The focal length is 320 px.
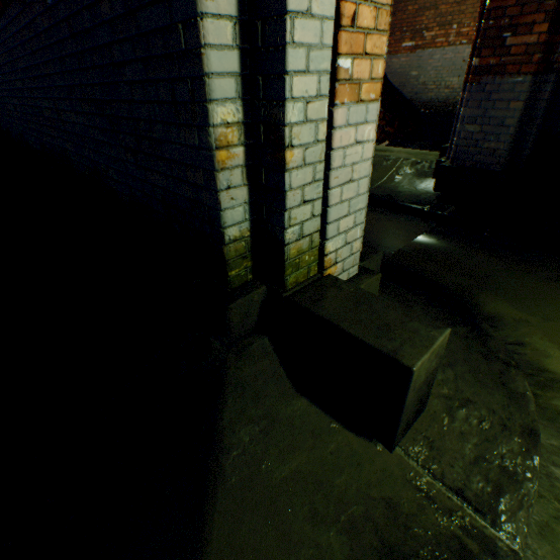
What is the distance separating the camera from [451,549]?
51.4 inches

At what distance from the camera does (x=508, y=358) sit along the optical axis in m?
2.14

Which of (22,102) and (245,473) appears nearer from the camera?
(245,473)

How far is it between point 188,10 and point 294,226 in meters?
0.96

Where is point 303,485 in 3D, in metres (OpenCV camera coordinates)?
(0.10, 0.87, 1.42)

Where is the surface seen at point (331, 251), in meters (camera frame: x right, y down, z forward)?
(0.28, -0.17, 1.83)

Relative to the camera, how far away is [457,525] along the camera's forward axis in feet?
4.50

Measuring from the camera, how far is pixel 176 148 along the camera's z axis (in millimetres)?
1589

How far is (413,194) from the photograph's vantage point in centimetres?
489

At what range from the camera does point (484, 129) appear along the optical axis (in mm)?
4232

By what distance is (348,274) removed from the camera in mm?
2072

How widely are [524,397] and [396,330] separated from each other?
102 centimetres

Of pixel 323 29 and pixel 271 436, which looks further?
pixel 271 436

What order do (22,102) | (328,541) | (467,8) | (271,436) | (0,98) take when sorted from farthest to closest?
(467,8)
(0,98)
(22,102)
(271,436)
(328,541)

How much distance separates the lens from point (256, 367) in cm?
168

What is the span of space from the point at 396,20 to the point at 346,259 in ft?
35.4

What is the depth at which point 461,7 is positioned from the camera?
8.12 metres

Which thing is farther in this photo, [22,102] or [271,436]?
[22,102]

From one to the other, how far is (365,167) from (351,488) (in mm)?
1544

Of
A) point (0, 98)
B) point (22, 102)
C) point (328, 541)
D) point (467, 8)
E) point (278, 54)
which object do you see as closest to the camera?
point (278, 54)

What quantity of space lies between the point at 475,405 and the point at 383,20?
1.97 m

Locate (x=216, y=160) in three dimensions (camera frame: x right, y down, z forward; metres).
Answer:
(-0.28, -0.53, 1.38)

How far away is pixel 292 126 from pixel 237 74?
0.31 meters
